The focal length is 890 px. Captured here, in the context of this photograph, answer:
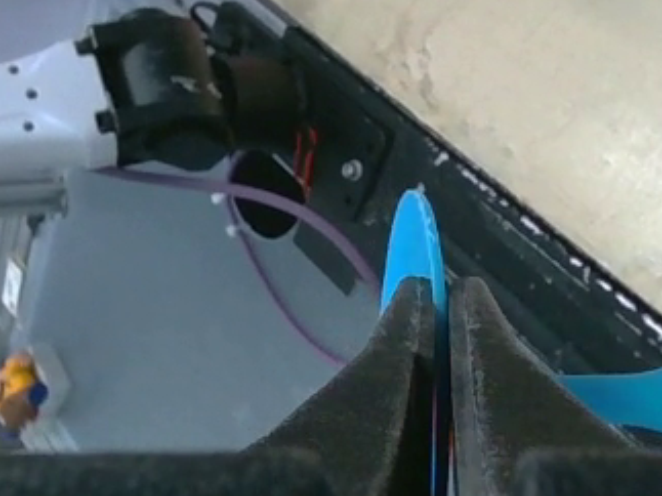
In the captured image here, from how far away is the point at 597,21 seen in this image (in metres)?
0.45

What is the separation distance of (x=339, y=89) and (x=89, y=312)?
420 millimetres

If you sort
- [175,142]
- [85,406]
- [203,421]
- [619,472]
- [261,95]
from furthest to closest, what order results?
[85,406]
[203,421]
[261,95]
[175,142]
[619,472]

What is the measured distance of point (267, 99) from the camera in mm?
591

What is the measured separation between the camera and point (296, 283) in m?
0.65

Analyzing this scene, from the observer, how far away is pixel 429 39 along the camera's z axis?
53.8 cm

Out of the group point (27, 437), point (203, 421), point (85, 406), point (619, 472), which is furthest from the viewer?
point (27, 437)

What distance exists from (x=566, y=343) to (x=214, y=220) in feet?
1.09

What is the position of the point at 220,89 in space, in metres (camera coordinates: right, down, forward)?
(-0.069, -0.102, 0.579)

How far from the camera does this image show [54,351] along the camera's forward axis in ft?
3.15

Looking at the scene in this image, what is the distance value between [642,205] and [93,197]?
0.57 meters

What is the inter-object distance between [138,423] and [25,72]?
0.42 m

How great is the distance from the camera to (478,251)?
0.52 m

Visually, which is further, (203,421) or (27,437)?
(27,437)

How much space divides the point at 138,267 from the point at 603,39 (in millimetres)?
496

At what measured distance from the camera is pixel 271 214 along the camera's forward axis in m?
0.66

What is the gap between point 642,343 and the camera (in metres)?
0.45

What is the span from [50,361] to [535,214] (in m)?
0.61

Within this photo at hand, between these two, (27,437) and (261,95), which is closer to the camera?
(261,95)

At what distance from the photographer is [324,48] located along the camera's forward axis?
611mm

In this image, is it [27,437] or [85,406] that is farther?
[27,437]

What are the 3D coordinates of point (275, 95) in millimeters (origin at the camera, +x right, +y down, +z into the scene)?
(-35, -102, 597)

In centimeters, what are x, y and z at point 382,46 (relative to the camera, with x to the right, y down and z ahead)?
(3.4, -13.0, 56.9)
